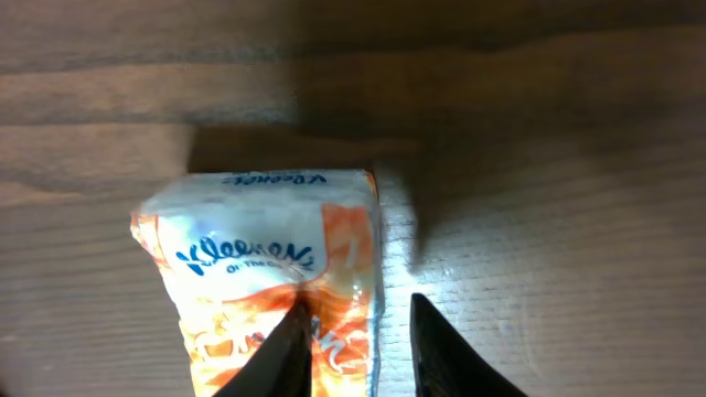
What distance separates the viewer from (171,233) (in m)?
0.08

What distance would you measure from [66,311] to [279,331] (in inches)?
4.06

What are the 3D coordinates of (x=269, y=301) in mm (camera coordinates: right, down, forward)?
(-19, 25, 86)

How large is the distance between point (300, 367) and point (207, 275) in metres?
0.03

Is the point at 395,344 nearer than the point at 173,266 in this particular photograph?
No

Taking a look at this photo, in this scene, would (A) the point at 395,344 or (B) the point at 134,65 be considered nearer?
(B) the point at 134,65

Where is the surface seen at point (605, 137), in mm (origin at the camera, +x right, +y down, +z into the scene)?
(60, -14, 84)

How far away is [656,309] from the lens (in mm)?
100

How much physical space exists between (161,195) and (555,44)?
0.10 m

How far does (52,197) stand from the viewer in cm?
10.8

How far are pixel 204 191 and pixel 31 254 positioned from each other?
8.2 centimetres

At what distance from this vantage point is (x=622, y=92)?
0.261 feet

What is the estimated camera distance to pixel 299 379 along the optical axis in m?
0.08

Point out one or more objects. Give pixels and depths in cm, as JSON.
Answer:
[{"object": "tissue pack", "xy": [259, 248], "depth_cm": 7.8}]

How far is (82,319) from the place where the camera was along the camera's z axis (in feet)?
0.42

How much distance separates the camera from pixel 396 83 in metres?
0.08

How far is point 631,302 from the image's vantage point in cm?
10.0

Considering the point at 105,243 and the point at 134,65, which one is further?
the point at 105,243
